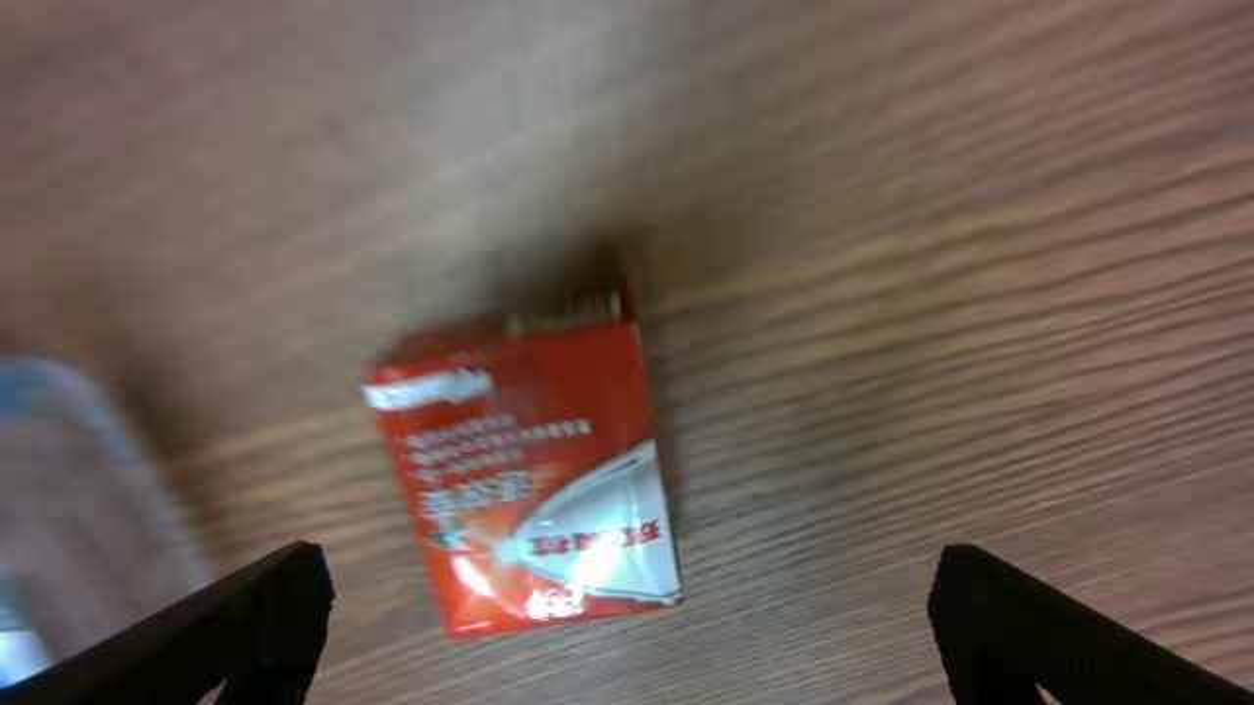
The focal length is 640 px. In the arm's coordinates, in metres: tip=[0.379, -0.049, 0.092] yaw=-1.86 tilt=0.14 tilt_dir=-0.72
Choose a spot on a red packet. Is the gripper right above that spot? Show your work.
Red packet: at (506, 400)
Where the gripper would land: (606, 401)
Error right in the image ≈ -0.026 m
Error up in the image ≈ 0.001 m
Image right, in the arm's axes = (cos(yaw), sin(yaw)) = (cos(-1.86), sin(-1.86)) = (-0.285, -0.958)
Image up, in the arm's axes = (-sin(yaw), cos(yaw)) = (0.958, -0.285)
Move = error right * image right + error up * image up = -0.026 * (-0.285, -0.958) + 0.001 * (0.958, -0.285) = (0.008, 0.025) m
New position = tip + move = (0.379, -0.049) + (0.008, 0.025) = (0.387, -0.024) m
Distance to move = sqrt(0.008^2 + 0.025^2) = 0.026 m
Lined up (within 0.02 m)? 0.026 >= 0.02, so no
